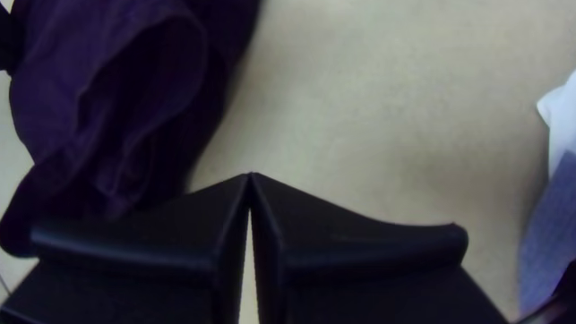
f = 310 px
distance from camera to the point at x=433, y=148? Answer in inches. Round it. 6
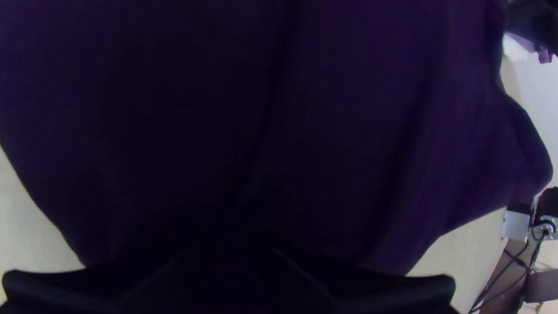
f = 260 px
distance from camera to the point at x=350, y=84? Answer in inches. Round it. 4
